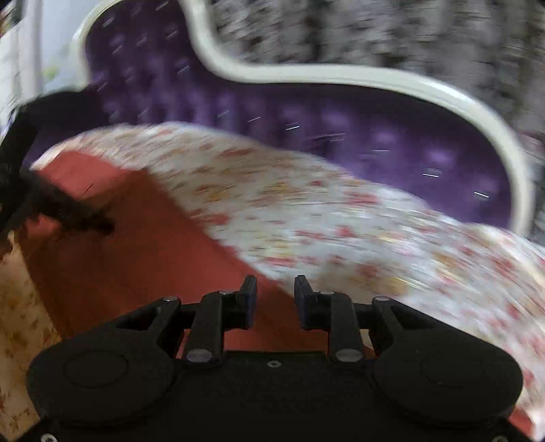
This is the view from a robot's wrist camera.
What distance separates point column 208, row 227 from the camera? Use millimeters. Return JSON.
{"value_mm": 299}

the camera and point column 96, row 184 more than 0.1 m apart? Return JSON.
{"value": true}

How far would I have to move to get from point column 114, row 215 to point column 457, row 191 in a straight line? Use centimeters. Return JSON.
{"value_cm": 52.6}

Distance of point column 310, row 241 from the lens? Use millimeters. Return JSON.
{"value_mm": 289}

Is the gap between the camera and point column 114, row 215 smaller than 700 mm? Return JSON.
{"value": true}

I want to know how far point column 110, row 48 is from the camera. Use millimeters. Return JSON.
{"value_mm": 543}

